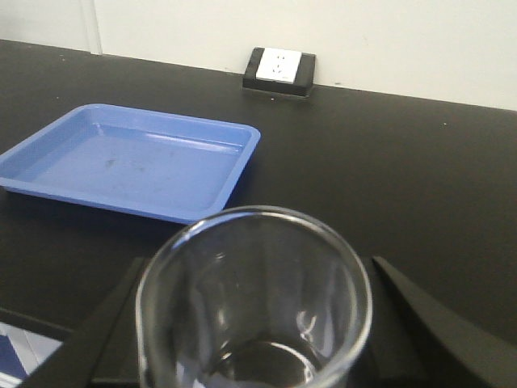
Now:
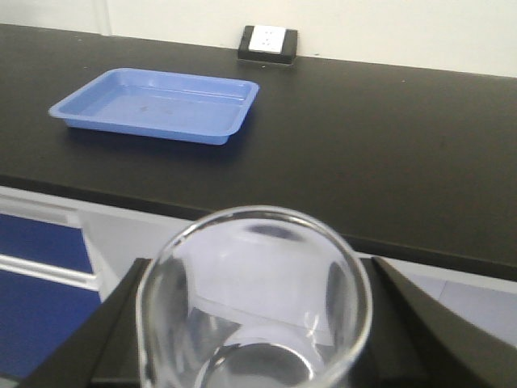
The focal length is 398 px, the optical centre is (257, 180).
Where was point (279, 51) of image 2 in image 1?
[291, 80]
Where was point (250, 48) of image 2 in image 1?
[258, 75]
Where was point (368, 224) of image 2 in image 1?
out of view
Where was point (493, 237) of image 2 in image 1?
out of view
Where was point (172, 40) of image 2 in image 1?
[170, 61]
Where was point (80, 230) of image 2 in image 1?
[6, 338]
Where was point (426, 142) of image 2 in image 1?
[483, 228]
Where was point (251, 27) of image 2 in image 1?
[261, 50]
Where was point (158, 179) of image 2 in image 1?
[100, 290]
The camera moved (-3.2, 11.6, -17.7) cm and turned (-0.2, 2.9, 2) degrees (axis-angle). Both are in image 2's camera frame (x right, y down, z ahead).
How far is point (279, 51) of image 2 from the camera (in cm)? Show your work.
Match in image 1: (291, 80)
Lens distortion: small
Corrected for the turn = (291, 80) rotated by (0.2, -2.9, -2) degrees = (267, 78)
Parallax in y = 78 - 51 = 27 px
Pixels from centre = 78 - 180 = -102 px
Depth = (focal length × move down - pixels from centre × move ahead) / parallax = (398 × 11.6 - (-102) × (-17.7)) / 27 = (4616.8 - 1805.4) / 27 = 2811.4 / 27 = 104.1 cm
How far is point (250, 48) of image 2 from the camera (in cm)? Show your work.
Match in image 1: (258, 75)
Lens distortion: small
Corrected for the turn = (258, 75) rotated by (0.2, -2.9, -2) degrees = (234, 74)
Parallax in y = 74 - 48 = 26 px
Pixels from centre = 74 - 180 = -106 px
Depth = (focal length × move down - pixels from centre × move ahead) / parallax = (398 × 11.6 - (-106) × (-17.7)) / 26 = (4616.8 - 1876.2) / 26 = 2740.6 / 26 = 105.4 cm
